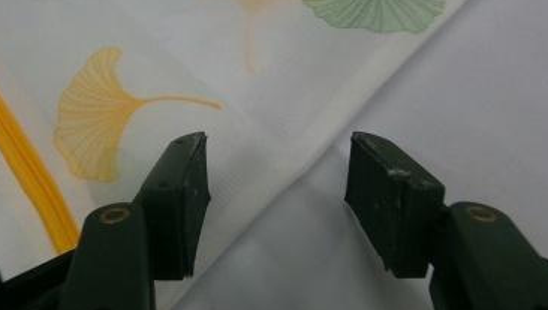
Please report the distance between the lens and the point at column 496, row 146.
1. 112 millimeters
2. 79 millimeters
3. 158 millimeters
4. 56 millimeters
1
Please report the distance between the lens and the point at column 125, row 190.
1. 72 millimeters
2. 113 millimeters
2
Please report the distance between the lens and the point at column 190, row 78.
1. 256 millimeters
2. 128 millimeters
2
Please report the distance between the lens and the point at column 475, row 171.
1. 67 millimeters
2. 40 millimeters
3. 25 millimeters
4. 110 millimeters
4
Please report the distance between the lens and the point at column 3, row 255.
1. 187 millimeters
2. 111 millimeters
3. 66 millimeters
2
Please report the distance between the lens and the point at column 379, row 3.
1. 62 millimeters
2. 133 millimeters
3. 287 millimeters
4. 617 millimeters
2
